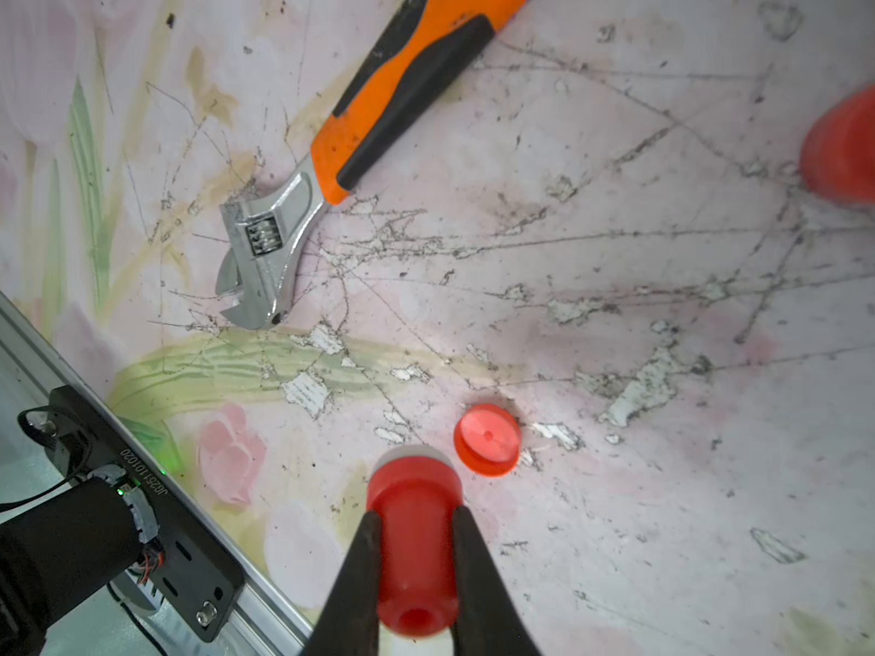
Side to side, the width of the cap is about 1.1 inches.
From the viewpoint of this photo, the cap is 5.8 inches away.
